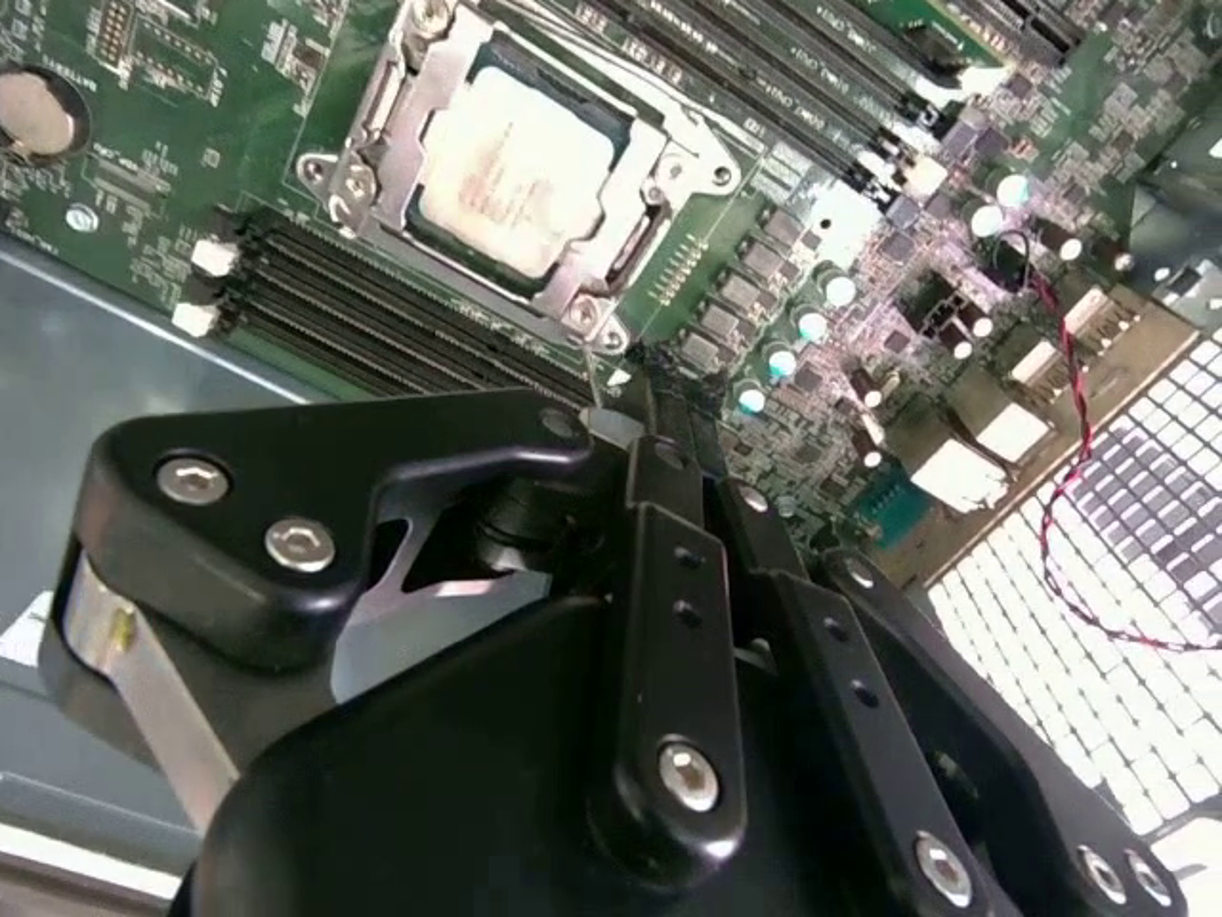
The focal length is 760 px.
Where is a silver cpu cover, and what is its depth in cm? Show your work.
Pixel: (461, 151)
Edges: (375, 74), (648, 259)
Size in pixels = sqrt((648 - 375)**2 + (259 - 74)**2) = 330 px
Physical size ~ 8.2 cm
Depth = focal length * physical size / size in pixels = 760 * 8.2 / 330 = 18.9 cm
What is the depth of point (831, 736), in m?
0.07
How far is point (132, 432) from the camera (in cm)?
7.3
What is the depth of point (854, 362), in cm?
23.0
